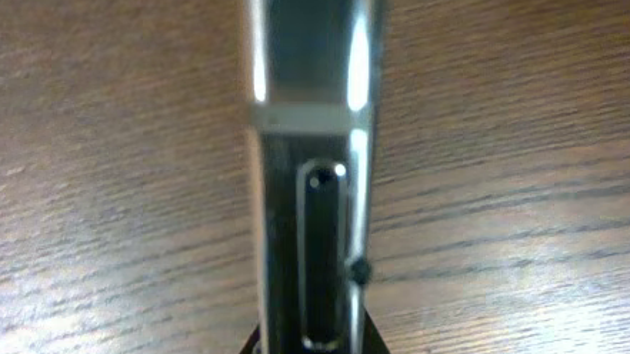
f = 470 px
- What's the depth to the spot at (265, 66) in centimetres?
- 11.4 cm from the camera.
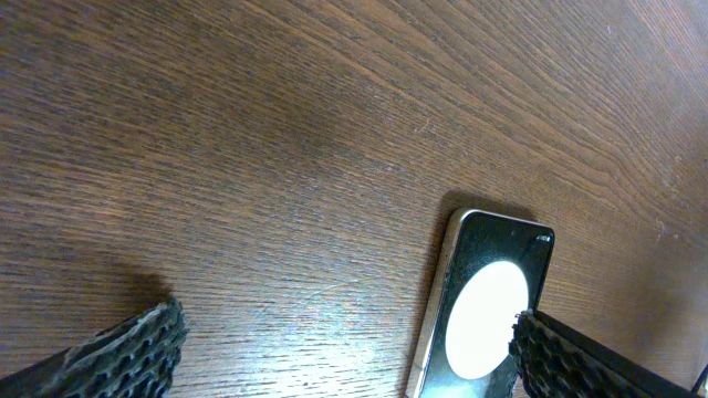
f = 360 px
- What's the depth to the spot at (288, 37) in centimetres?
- 10.4 cm from the camera.
